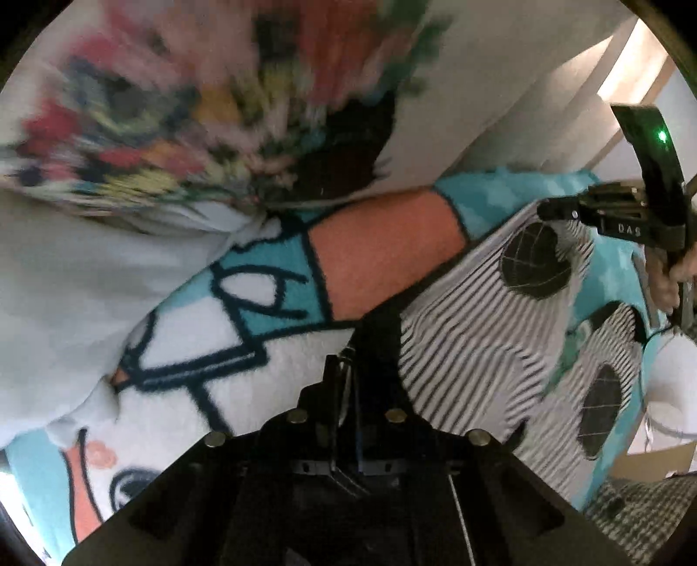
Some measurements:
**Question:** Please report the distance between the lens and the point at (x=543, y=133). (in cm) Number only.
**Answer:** 23.4

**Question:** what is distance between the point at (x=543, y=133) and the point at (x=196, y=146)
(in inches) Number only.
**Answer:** 15.3

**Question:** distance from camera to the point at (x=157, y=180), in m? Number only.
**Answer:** 0.071

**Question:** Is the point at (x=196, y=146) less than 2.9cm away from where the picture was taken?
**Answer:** no

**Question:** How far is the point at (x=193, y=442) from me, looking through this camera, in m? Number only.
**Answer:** 0.124

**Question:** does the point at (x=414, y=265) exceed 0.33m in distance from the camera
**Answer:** no

